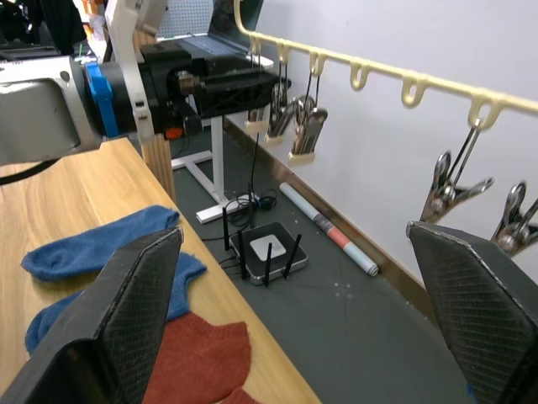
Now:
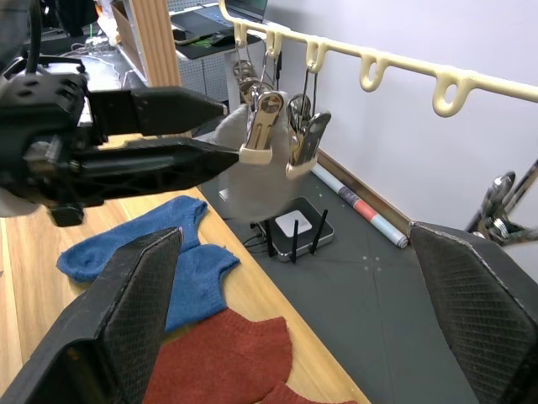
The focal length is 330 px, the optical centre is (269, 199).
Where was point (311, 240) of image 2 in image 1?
[284, 264]
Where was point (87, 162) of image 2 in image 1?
moved
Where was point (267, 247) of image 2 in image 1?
[241, 269]
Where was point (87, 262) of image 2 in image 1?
[53, 263]
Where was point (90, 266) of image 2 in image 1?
[56, 267]
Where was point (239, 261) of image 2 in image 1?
[206, 268]
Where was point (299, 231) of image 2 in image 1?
[273, 255]
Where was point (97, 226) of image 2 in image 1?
[67, 230]
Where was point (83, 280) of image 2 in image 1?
[47, 280]
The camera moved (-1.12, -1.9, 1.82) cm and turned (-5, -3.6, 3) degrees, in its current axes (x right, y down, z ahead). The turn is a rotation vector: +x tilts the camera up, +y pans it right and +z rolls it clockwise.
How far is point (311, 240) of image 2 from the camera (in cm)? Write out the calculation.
In image 1: (284, 264)
Lens distortion: small
With the camera's turn undone = (284, 264) rotated by (5, 3.6, -3) degrees = (307, 233)
Disparity in y = 233 − 240 = -7 px, too small to triangulate
Estimated depth ≈ 115.5 cm
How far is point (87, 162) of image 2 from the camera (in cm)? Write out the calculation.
In image 1: it moved, so can't triangulate
Estimated depth ≈ 13.5 cm
